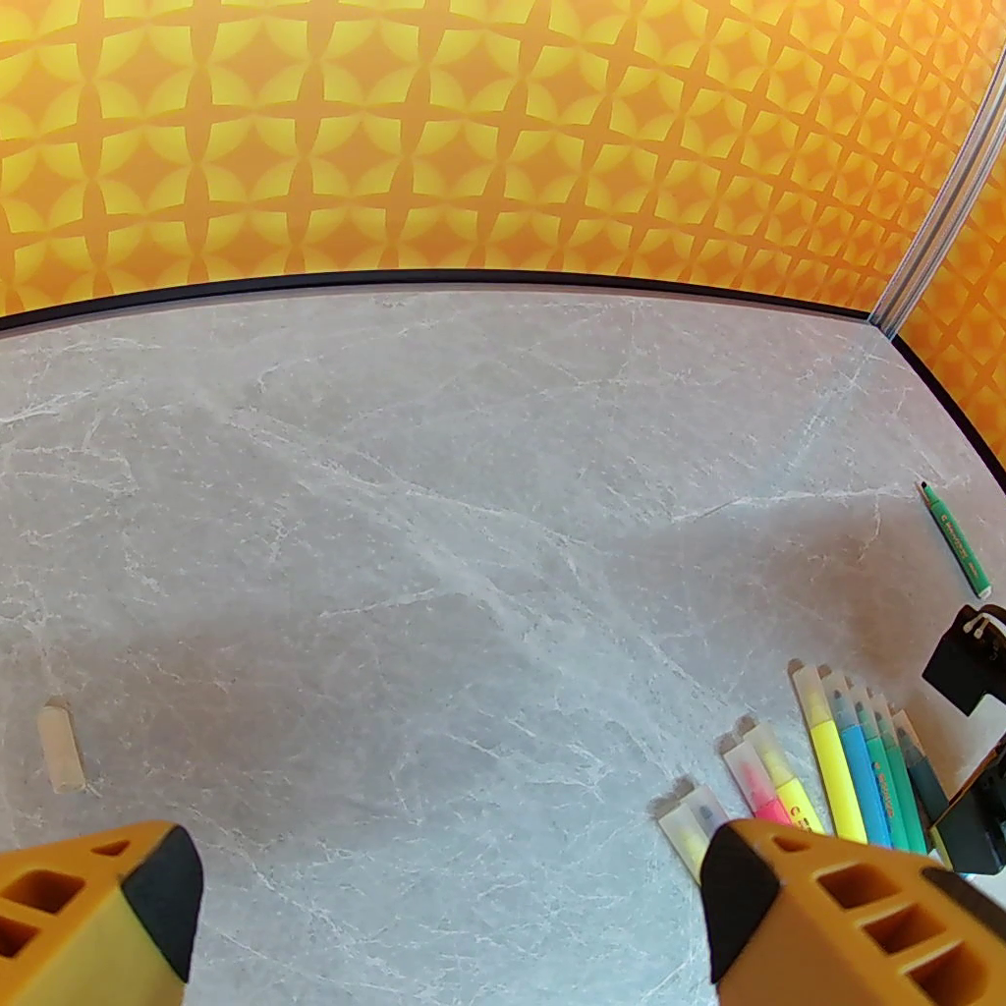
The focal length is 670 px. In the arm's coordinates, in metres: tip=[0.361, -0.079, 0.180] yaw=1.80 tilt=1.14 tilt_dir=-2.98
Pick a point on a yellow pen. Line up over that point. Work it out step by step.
Yellow pen: at (837, 784)
Where the gripper would land: (340, 913)
Error right in the picture ≈ 0.253 m
Error up in the picture ≈ 0.041 m
Picture right, in the arm's axes = (cos(yaw), sin(yaw)) = (cos(1.80), sin(1.80)) = (-0.227, 0.974)
Picture up, in the arm's axes = (-sin(yaw), cos(yaw)) = (-0.974, -0.227)
Move = error right × picture right + error up × picture up = 0.253 × (-0.227, 0.974) + 0.041 × (-0.974, -0.227) = (-0.097, 0.237) m
New position = tip + move = (0.361, -0.079) + (-0.097, 0.237) = (0.264, 0.158) m
Length of the move = √((-0.097)² + 0.237²) = 0.256 m
Lined up to begin with (within 0.02 m)? 0.256 ≥ 0.02, so no
